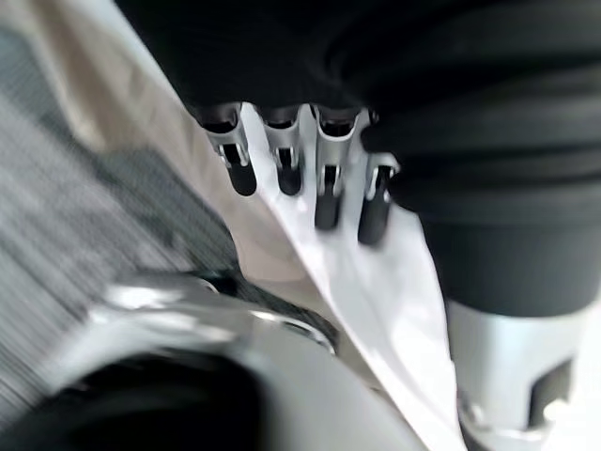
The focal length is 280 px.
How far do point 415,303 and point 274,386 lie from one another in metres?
0.103

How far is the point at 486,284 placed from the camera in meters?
0.062

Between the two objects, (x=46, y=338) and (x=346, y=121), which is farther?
(x=46, y=338)

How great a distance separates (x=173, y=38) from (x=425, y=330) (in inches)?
6.33

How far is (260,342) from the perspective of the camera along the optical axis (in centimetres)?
20.3

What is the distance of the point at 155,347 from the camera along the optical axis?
207 mm

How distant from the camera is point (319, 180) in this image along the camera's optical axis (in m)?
0.133

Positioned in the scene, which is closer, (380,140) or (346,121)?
(380,140)

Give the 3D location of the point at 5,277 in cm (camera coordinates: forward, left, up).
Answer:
(45.2, 48.8, -7.0)

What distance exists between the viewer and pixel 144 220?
526 millimetres

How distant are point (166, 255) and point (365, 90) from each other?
55.0 cm

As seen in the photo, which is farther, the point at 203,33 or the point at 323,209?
the point at 323,209

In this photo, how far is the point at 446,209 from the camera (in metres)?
0.059

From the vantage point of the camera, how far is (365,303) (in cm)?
15.7

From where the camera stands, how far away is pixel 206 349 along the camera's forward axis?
201 millimetres

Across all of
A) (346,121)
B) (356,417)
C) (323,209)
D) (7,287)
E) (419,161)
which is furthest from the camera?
(7,287)

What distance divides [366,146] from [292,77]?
0.086ft

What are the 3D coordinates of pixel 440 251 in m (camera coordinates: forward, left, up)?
(0.068, -0.031, -0.004)

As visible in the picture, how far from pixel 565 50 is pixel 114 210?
0.609 metres

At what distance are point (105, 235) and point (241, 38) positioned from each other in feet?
1.842

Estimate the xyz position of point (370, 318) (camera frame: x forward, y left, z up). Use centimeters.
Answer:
(15.7, -3.4, -4.7)

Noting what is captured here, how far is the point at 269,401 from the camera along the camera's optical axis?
0.176m

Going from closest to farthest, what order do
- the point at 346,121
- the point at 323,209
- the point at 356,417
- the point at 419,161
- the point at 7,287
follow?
the point at 419,161
the point at 346,121
the point at 323,209
the point at 356,417
the point at 7,287
